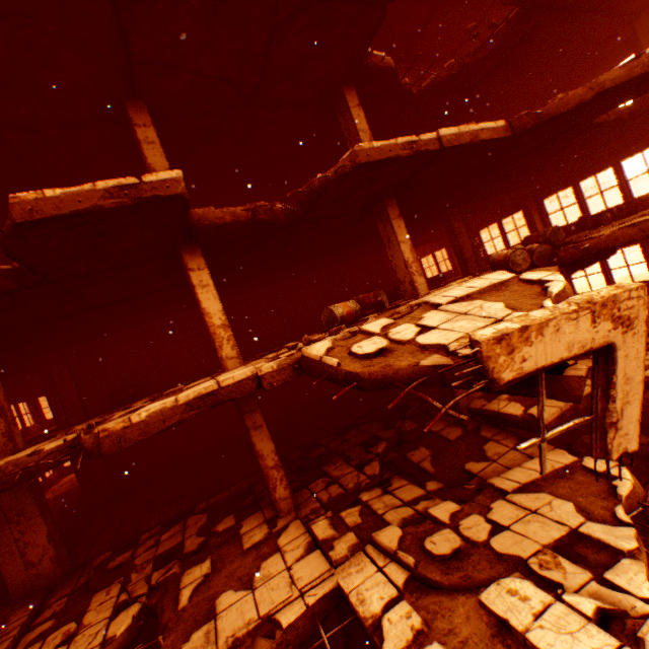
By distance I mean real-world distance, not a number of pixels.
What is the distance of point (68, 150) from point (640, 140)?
16874 millimetres

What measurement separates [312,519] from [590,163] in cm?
1554

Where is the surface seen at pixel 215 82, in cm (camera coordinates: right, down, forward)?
(-222, -492, 661)

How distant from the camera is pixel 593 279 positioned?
65750 millimetres

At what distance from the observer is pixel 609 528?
408 centimetres

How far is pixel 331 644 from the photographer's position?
6484mm

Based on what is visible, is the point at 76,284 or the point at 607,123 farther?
the point at 607,123

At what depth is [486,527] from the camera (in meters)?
4.60

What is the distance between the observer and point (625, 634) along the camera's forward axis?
2854 millimetres

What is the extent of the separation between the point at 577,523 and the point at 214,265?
8.50m

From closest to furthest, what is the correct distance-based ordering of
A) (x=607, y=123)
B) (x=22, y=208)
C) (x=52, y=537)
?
1. (x=22, y=208)
2. (x=52, y=537)
3. (x=607, y=123)

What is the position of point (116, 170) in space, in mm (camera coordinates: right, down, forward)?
(-5268, -3884, 8203)

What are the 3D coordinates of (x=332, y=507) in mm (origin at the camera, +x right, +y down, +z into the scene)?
(149, 3583, 6352)

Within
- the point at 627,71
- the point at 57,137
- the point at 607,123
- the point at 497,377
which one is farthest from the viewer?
the point at 607,123

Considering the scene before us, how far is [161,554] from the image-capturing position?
6.79 meters

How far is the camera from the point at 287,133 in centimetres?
922

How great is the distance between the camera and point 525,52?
9.56 meters

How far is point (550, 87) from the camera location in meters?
12.5

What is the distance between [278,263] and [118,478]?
9882 millimetres

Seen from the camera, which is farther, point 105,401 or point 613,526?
point 105,401

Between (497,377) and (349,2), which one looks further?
(349,2)

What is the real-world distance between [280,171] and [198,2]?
6150 millimetres

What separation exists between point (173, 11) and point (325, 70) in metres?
3.53
